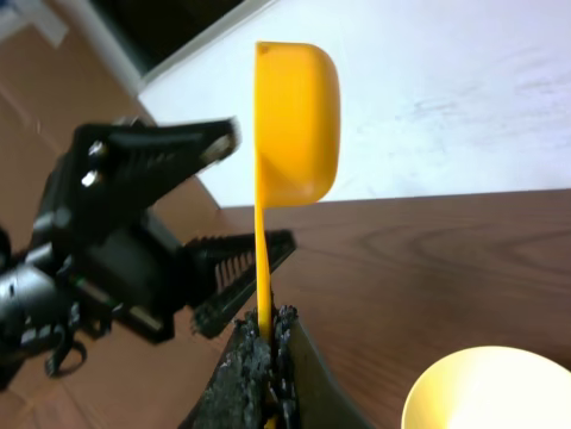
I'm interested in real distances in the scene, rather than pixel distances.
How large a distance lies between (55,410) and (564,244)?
32.62 inches

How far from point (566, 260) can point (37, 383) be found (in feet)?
2.967

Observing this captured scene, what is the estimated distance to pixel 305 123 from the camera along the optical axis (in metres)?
0.119

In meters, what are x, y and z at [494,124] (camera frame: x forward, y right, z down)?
(0.477, 0.249, -0.108)

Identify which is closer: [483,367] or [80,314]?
[80,314]

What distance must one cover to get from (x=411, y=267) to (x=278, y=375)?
47.1 cm

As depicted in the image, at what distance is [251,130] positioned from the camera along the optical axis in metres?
0.742

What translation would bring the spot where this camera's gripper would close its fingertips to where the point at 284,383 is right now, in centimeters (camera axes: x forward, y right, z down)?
(-2.6, 0.7, -0.5)

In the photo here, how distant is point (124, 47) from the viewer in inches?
33.99

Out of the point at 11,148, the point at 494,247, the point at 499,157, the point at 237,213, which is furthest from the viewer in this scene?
the point at 237,213

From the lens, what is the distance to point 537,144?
1.533ft

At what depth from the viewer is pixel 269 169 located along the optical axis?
0.120 m

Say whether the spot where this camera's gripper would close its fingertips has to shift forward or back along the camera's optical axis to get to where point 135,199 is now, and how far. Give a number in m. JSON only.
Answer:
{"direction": "forward", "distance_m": 0.056}

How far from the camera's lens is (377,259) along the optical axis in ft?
1.829

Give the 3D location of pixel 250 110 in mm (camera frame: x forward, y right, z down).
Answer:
(705, -65, -191)

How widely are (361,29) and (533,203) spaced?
0.301m

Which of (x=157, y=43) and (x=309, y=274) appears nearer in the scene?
(x=309, y=274)

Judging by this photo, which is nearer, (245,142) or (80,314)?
(80,314)

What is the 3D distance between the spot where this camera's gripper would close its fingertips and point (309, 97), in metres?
0.076

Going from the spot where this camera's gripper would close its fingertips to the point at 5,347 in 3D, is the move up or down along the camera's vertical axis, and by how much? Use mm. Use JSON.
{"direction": "down", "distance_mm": 34}

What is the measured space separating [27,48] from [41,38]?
0.116 feet

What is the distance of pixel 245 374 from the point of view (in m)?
0.072

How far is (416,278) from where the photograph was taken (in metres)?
0.493

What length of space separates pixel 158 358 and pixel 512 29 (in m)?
0.665

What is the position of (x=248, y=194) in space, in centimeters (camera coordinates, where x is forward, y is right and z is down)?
(91.3, -9.0, -4.7)

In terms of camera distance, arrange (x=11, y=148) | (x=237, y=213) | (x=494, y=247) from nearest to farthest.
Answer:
(x=494, y=247)
(x=11, y=148)
(x=237, y=213)

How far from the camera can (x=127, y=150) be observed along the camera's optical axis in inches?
6.81
